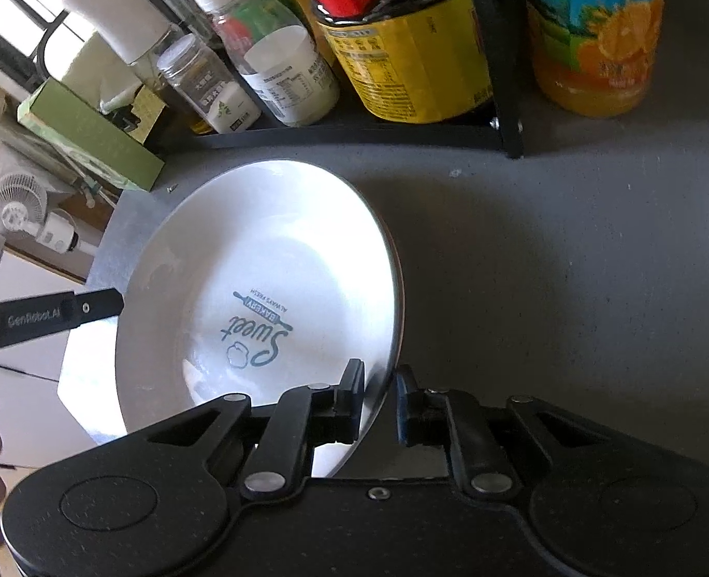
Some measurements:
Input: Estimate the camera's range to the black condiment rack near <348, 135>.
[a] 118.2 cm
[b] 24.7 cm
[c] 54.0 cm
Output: b
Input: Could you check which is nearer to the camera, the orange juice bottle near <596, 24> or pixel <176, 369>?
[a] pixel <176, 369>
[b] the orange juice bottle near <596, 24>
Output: b
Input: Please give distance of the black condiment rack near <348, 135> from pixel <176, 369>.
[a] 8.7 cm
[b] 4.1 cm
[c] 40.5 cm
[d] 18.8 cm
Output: d
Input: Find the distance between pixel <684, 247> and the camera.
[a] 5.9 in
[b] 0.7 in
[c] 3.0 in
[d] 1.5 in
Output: a
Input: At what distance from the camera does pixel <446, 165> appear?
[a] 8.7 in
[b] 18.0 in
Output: a
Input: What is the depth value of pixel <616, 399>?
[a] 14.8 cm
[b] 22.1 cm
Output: a
